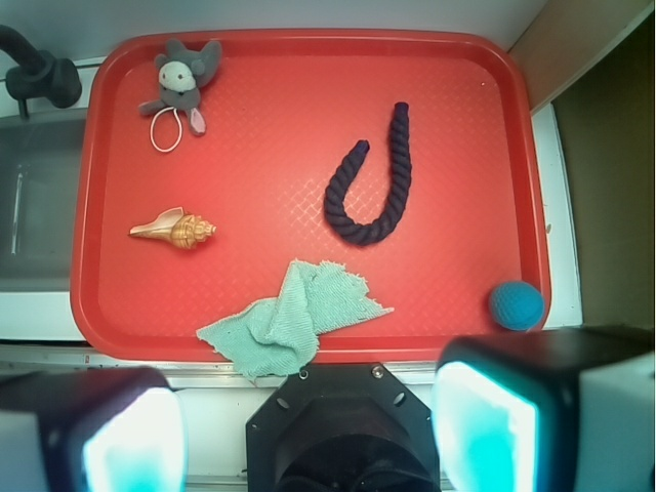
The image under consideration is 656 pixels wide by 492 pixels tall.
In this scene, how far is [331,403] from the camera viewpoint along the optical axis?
24.3 cm

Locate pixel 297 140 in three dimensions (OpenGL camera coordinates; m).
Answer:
(-0.012, 0.096, -0.293)

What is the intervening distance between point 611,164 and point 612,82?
63 mm

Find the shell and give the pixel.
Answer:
(174,229)

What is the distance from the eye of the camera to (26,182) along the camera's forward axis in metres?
0.30

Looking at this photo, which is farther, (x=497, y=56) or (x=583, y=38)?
(x=497, y=56)

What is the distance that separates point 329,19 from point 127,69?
190 millimetres

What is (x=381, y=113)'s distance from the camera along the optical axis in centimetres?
29.7

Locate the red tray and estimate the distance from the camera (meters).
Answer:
[308,63], 0.302 meters

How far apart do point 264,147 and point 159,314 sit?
0.17m

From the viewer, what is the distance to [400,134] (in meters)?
0.28

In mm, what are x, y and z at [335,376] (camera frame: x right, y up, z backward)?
(18, -96, -257)

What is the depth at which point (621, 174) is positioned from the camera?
9.41 inches

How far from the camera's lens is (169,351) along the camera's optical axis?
0.26m

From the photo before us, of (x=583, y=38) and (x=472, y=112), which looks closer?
(x=583, y=38)

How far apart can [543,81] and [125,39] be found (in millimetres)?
375

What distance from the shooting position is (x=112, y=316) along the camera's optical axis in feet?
0.91

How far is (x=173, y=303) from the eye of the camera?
0.913ft
